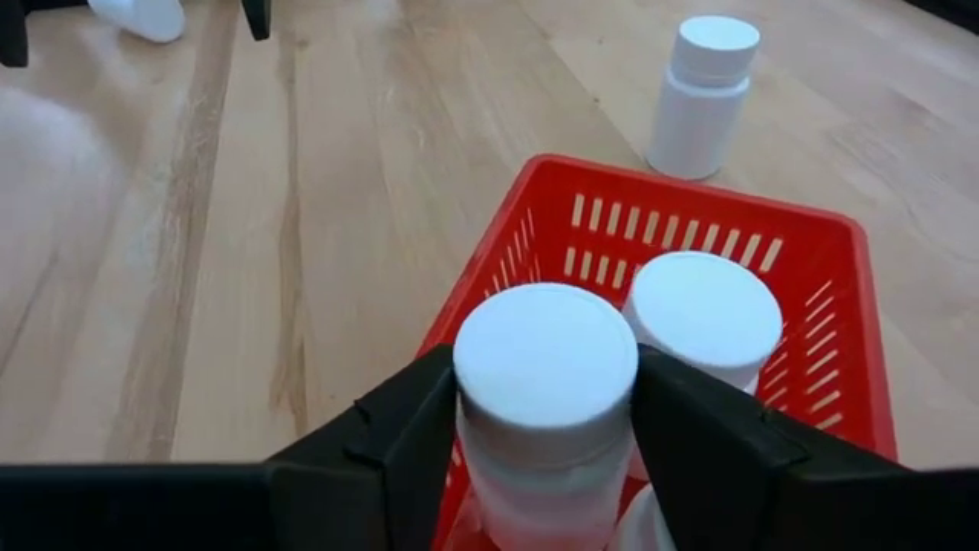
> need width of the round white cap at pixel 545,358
3.3 cm
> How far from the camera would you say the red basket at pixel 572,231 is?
20.1 cm
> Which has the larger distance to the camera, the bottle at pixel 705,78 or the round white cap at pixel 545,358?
The bottle
